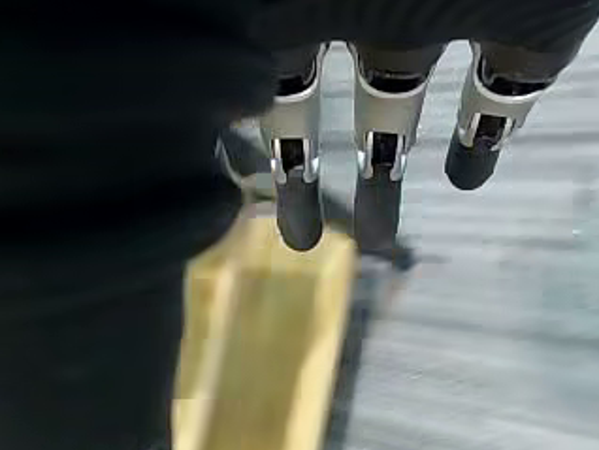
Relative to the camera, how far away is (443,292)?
602mm

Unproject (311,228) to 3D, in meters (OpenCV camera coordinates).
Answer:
(0.004, 0.001, 0.163)

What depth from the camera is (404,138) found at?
0.490 ft

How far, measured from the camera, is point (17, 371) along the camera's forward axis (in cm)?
5.1

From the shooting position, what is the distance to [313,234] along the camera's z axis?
16.5cm

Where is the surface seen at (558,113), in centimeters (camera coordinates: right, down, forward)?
(27.0, -11.5, 58.1)

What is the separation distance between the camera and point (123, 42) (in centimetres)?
4.8

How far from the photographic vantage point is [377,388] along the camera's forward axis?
617 mm

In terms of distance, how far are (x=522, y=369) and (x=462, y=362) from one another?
0.062 m

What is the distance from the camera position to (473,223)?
604 millimetres

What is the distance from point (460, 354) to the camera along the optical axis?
1.887 ft

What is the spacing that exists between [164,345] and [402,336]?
0.580 m

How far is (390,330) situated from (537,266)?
0.173 m

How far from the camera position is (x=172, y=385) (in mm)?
66

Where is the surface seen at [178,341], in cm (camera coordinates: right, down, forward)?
(-1.4, 1.3, 6.6)

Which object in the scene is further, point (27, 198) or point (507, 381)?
point (507, 381)

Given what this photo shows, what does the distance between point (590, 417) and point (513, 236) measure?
0.626 feet

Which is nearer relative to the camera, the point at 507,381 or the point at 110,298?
the point at 110,298

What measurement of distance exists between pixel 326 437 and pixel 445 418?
0.145 m

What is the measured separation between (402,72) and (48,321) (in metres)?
0.091

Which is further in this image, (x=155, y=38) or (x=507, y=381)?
(x=507, y=381)
